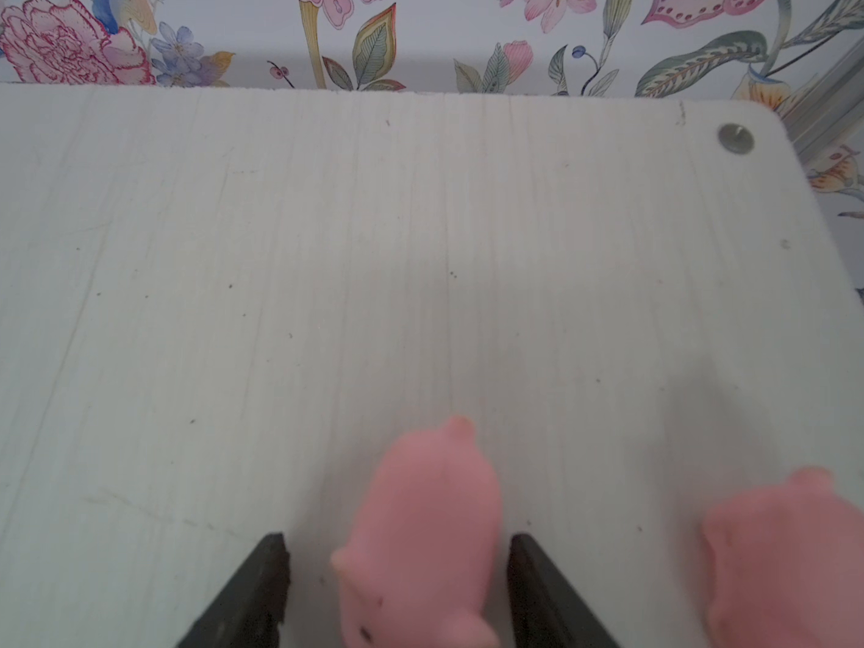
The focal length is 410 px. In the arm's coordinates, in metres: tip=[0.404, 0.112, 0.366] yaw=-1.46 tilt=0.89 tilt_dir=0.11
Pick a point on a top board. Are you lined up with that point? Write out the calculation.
Top board: pixel (204, 295)
Where the gripper would land, going straight down: (391, 554)
Error right in the image ≈ -0.058 m
Error up in the image ≈ 0.067 m
Image right, in the arm's axes = (cos(yaw), sin(yaw)) = (cos(-1.46), sin(-1.46)) = (0.111, -0.994)
Image up, in the arm's axes = (-sin(yaw), cos(yaw)) = (0.994, 0.111)
Move = error right * image right + error up * image up = -0.058 * (0.111, -0.994) + 0.067 * (0.994, 0.111) = (0.060, 0.065) m
New position = tip + move = (0.404, 0.112) + (0.060, 0.065) = (0.464, 0.177) m
Length of the move = sqrt(0.060^2 + 0.065^2) = 0.088 m
Lined up (within 0.02 m)? 0.088 >= 0.02, so no
